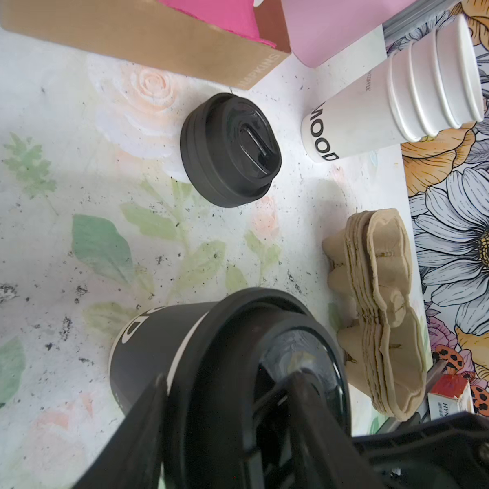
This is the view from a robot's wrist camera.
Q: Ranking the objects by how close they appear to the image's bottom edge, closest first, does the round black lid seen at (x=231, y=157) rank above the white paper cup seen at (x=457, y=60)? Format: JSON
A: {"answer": "yes"}
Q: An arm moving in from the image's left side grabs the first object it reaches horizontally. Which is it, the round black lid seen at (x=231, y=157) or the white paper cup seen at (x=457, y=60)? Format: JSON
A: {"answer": "the round black lid"}
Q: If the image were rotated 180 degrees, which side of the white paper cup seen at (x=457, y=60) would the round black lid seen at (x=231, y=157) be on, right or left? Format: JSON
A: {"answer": "right"}
